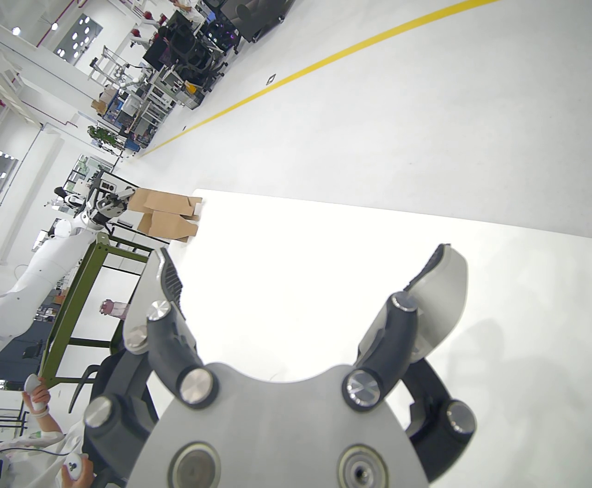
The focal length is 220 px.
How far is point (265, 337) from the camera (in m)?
0.38
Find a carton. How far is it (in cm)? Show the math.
Position in the image: (169, 214)
Opposite edges: (159, 237), (166, 192)
Size in the image = √((166 - 159)² + (237 - 192)²) = 46 px
True size ≈ 13.9 cm
Distance = focal length × true size / size in the image = 220 × 13.9 / 46 = 66.5 cm
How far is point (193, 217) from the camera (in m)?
0.72
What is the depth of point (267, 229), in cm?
47.4
